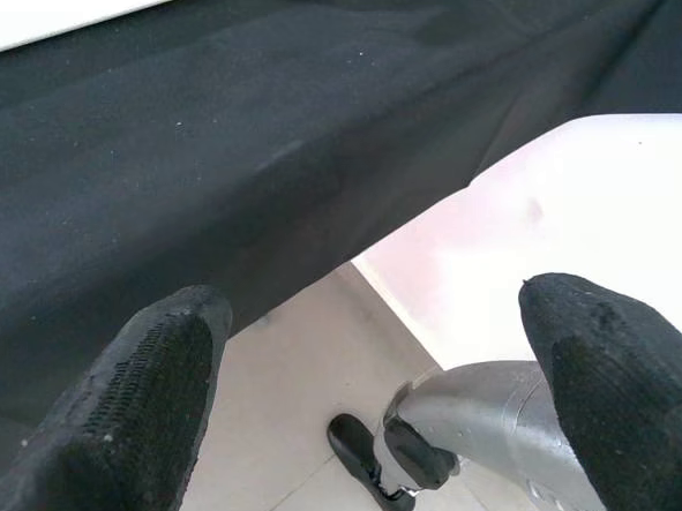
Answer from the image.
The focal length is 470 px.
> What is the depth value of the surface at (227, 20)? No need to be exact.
240 millimeters.
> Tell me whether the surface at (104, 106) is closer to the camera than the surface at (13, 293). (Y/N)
N.
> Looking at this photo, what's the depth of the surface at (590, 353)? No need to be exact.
73 millimeters.
